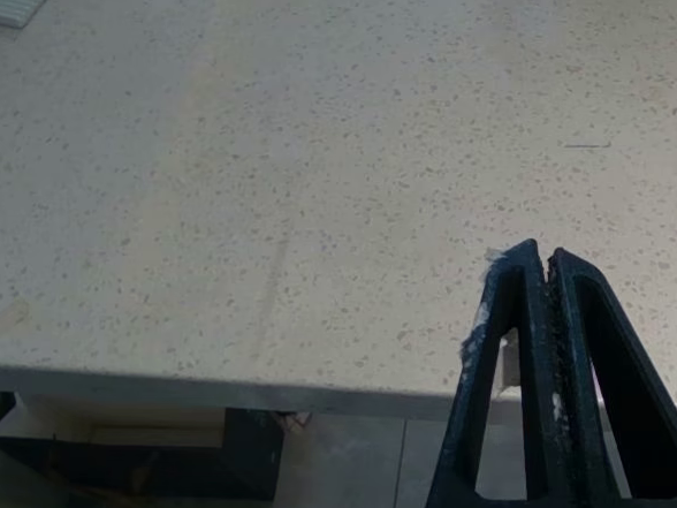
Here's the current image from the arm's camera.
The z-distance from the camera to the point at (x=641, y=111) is 0.41 metres.
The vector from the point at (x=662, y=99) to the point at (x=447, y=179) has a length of 0.14 metres.
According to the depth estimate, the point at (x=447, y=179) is 0.41 metres from the camera.
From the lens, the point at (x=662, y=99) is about 0.41 metres away.
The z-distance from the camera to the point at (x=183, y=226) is 0.42 metres.
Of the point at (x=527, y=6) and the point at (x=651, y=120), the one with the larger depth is the point at (x=527, y=6).
